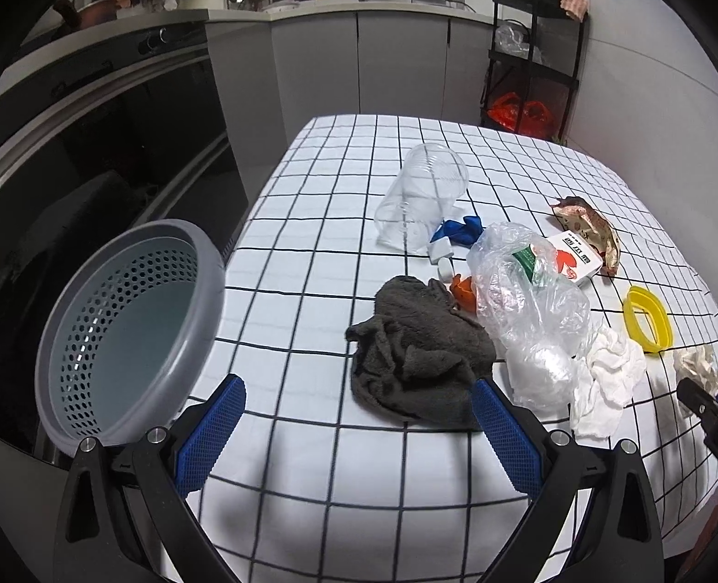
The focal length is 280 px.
<question>If I'm looking through this camera, how far away is the spot at (x=303, y=246)?</question>
<answer>0.245 m</answer>
<question>Is the spot at (x=455, y=347) further back in the scene than the spot at (x=168, y=241)? Yes or no?</question>
<answer>no</answer>
<question>Between the spot at (x=539, y=367) and the spot at (x=285, y=198), which is nearer the lens?</question>
<answer>the spot at (x=539, y=367)</answer>
<question>From where this photo was taken, how far away is the spot at (x=326, y=202)?</question>
<answer>0.288 m</answer>
<question>Would you say the spot at (x=488, y=290) sits under 0.3 m away from the camera? Yes or no?</question>
<answer>yes</answer>
